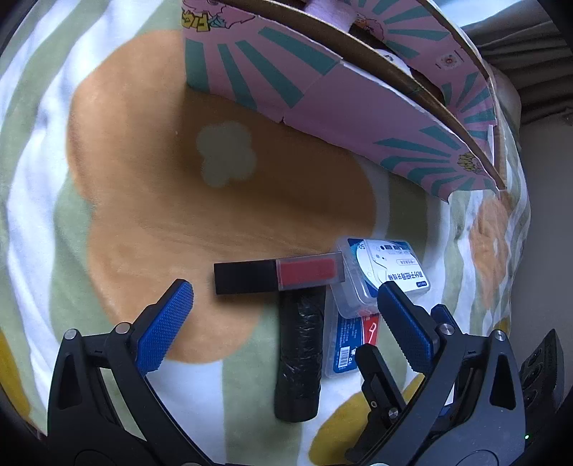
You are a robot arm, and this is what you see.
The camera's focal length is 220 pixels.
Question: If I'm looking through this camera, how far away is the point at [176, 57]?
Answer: 125 millimeters

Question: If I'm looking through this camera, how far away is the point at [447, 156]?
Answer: 142 millimeters

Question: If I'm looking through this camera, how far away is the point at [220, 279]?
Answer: 128 millimeters

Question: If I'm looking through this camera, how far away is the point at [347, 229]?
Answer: 181 millimeters

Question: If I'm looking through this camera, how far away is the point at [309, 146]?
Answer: 170 millimeters

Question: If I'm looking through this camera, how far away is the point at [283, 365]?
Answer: 143 millimeters

